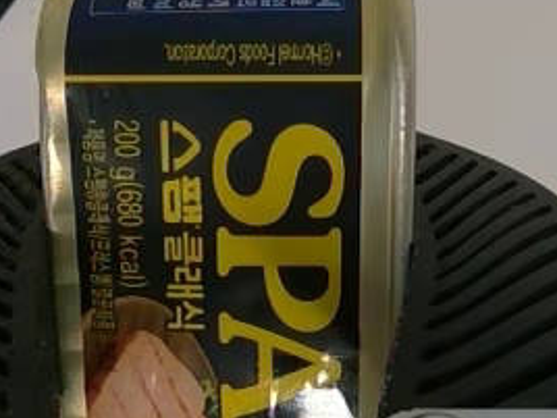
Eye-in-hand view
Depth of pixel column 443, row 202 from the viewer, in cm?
10.3 centimeters.
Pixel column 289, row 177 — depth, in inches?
3.8 inches.
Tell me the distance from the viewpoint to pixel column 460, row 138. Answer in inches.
10.2 inches.
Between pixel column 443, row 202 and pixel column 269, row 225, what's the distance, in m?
0.023 meters.
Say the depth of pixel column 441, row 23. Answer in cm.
24.7 centimeters.
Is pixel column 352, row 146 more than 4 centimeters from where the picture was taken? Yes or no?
Yes.
